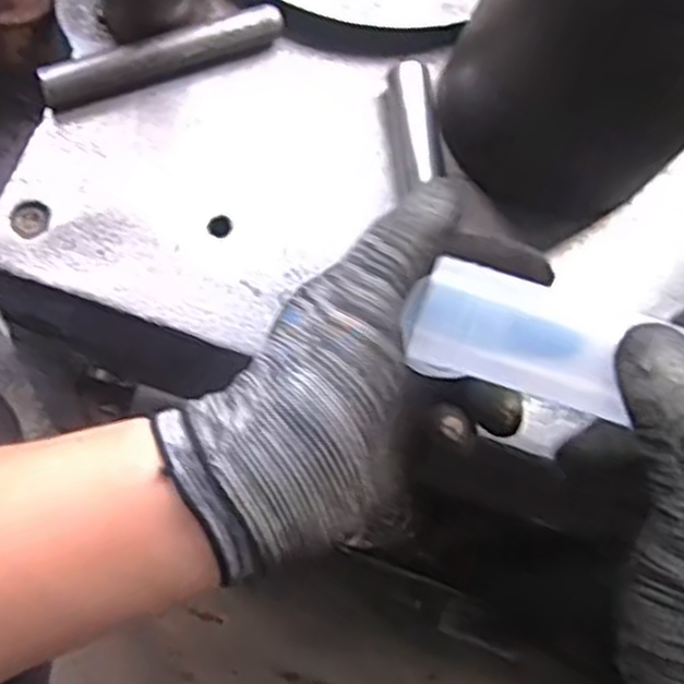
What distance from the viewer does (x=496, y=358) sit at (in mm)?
335

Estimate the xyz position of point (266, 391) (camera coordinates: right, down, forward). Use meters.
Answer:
(-0.027, 0.016, 0.291)

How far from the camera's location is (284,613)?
32.42 inches

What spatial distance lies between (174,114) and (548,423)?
268mm

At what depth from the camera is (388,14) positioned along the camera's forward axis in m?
0.491

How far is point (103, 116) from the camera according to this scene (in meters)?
0.457

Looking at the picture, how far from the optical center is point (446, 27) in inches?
19.56

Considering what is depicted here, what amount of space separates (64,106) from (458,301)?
0.848ft

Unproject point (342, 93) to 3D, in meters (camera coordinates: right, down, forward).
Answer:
(-0.001, -0.148, 0.496)

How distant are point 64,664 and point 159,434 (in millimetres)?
568

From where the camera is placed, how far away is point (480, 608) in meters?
0.857

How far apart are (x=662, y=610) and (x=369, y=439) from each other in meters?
0.098

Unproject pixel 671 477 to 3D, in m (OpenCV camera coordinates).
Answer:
(0.093, 0.038, 0.271)

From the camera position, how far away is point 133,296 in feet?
1.399

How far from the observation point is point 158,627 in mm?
795

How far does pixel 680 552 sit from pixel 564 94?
242 mm

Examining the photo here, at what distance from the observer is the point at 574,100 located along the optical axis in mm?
431

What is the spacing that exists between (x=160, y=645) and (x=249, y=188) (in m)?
0.507
